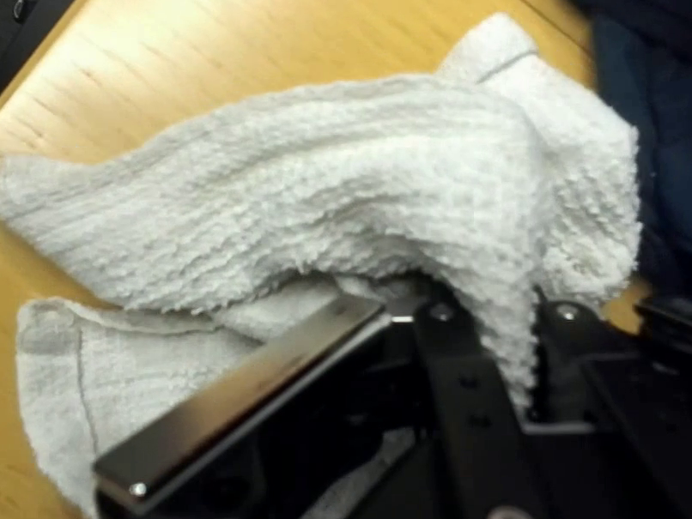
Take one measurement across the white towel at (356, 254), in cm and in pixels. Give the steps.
Real size: about 15.7 cm
Edge pixels: (18, 353), (634, 174)
Size in the image = sqrt((634 - 18)^2 + (353 - 174)^2) = 641 px
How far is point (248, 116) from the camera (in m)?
0.146
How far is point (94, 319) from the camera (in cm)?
15.8
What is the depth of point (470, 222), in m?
0.128
